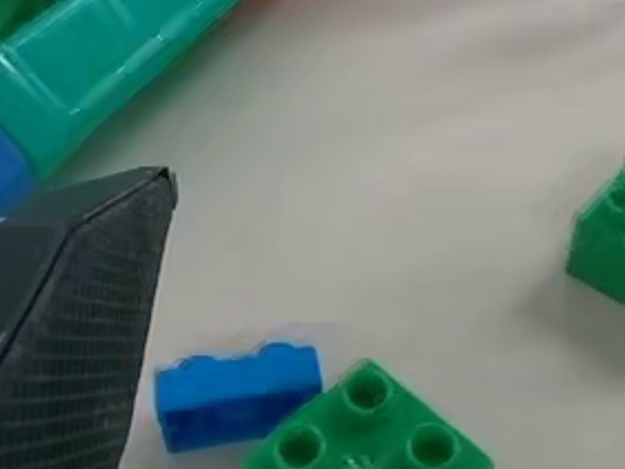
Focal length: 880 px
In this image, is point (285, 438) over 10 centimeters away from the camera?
Yes
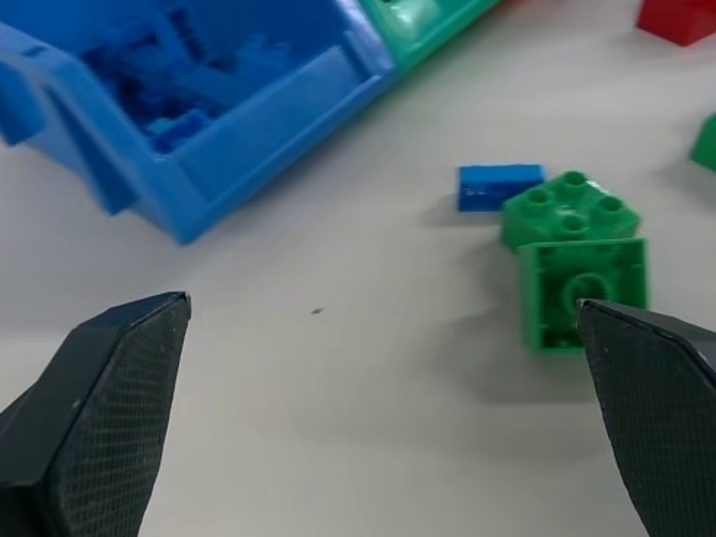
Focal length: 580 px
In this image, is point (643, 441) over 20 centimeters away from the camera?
No
